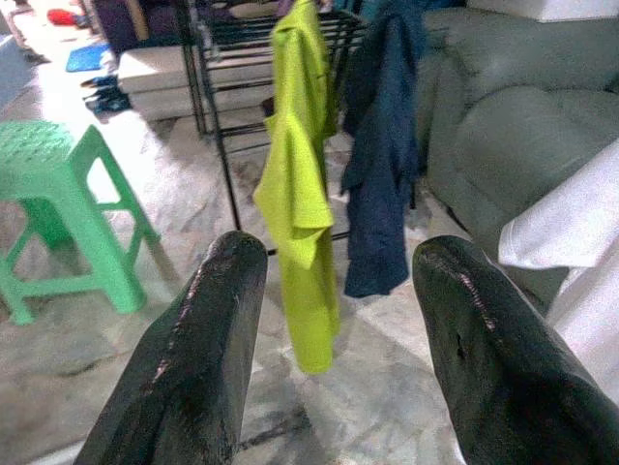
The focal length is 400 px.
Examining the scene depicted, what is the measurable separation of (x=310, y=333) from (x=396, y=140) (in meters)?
0.36

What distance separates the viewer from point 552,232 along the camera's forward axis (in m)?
0.46

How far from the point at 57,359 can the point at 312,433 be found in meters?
0.62

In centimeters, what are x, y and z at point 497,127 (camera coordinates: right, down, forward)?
(44.7, -25.8, 95.5)

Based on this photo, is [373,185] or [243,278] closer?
[243,278]

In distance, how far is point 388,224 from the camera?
43.9 cm

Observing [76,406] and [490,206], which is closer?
[76,406]

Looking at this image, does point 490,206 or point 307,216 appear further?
point 490,206

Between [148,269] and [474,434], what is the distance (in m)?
1.17

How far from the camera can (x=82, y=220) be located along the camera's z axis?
85.2 cm

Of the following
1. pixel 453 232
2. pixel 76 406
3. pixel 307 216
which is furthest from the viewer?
pixel 453 232

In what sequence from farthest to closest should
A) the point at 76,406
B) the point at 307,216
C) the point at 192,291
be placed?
the point at 76,406 > the point at 307,216 > the point at 192,291

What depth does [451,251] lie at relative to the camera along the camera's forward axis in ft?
0.28

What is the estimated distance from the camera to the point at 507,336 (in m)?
0.06

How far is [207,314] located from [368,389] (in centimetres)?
87.9

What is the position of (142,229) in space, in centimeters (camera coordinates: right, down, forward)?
(-52.2, -1.1, 117.8)

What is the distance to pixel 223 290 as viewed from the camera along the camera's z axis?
0.07 metres

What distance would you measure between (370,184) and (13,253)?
1.03 m

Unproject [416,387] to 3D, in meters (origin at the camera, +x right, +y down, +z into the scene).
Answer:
(0.226, 0.345, 0.870)

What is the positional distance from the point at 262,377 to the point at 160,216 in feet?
2.26

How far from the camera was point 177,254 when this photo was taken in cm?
117.1

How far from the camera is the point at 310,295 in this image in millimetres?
600

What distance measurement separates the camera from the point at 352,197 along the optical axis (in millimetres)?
476
